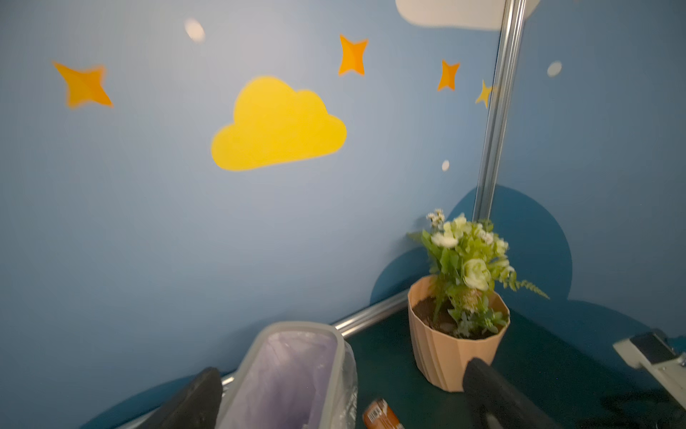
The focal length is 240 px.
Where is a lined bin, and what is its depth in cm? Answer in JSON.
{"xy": [293, 371], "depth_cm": 39.4}
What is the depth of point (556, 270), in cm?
58.9
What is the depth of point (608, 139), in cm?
46.1
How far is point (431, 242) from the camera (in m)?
0.507
